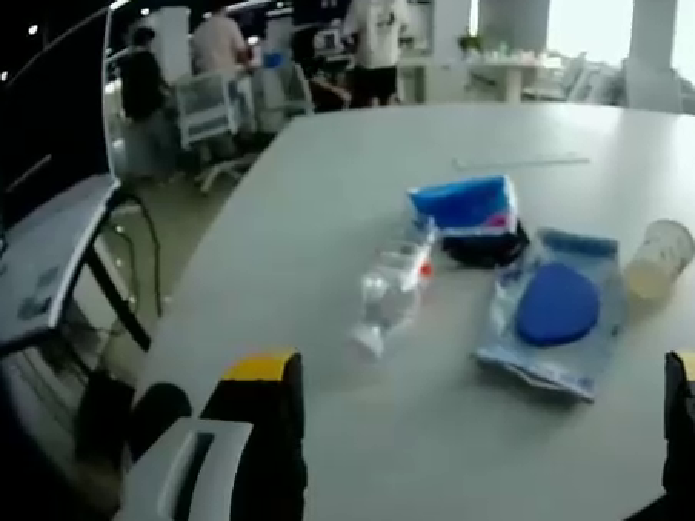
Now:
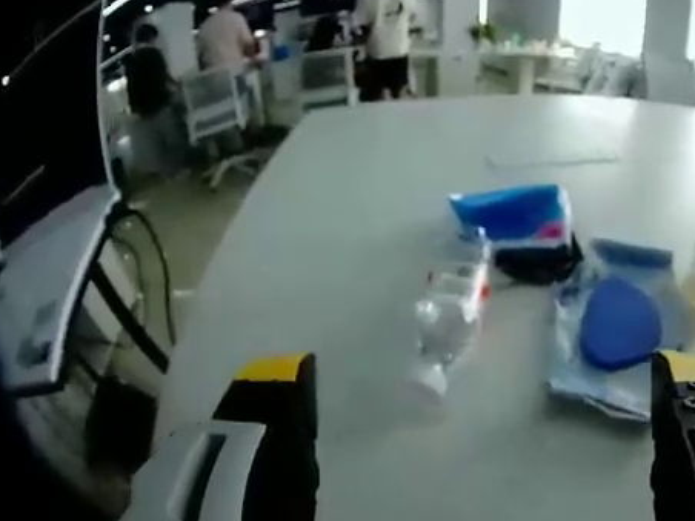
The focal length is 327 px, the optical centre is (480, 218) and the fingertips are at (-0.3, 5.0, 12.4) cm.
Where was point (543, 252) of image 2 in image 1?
[489, 239]
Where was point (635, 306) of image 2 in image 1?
[576, 290]
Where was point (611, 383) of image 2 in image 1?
[540, 357]
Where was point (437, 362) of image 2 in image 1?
[376, 326]
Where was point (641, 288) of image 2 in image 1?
[586, 274]
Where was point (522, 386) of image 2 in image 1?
[454, 353]
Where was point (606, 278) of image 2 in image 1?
[549, 264]
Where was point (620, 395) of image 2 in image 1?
[547, 368]
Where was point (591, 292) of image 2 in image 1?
[532, 276]
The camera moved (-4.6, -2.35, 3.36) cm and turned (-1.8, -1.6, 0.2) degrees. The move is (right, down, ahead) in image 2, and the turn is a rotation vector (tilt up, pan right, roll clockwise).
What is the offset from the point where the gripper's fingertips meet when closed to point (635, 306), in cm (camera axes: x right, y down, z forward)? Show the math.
In image 1: (576, 290)
Lens distortion: too large to triangulate
Depth: about 28.4 cm
Right of the camera: about 15.1 cm
Down from the camera: about 8.6 cm
Offset = (right, down, depth) - fingertips = (15.1, 8.6, 28.4) - (-0.3, 5.0, 12.4) = (15.4, 3.6, 16.0) cm
If I closed now, would that point be between the fingertips? no
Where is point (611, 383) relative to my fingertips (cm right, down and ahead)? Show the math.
In image 1: (540, 357)
Lens distortion: too large to triangulate
Depth: about 22.2 cm
Right of the camera: about 10.4 cm
Down from the camera: about 13.2 cm
Offset = (right, down, depth) - fingertips = (10.4, 13.2, 22.2) - (-0.3, 5.0, 12.4) = (10.7, 8.2, 9.8) cm
If I closed now, would that point be between the fingertips? no
